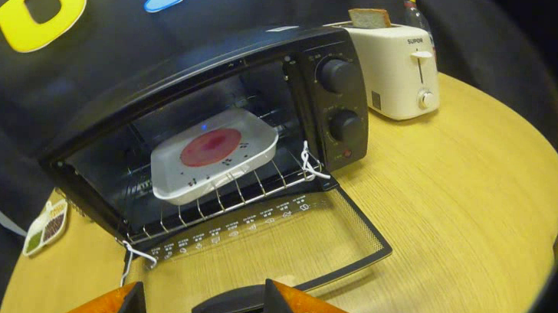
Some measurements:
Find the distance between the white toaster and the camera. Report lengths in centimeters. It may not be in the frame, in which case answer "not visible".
30.8 centimetres

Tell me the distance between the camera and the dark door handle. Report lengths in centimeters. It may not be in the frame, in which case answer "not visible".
15.2 centimetres

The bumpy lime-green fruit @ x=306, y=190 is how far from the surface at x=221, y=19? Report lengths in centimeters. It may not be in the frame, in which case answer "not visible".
not visible

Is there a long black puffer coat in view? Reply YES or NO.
NO

